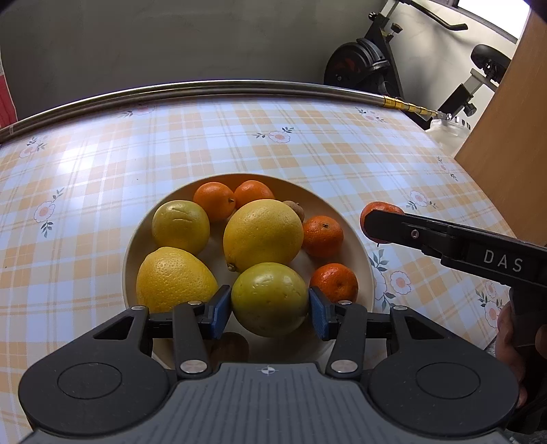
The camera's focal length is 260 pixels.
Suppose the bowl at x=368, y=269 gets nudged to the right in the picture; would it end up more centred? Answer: no
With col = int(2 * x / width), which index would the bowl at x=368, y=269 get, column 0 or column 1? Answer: column 1
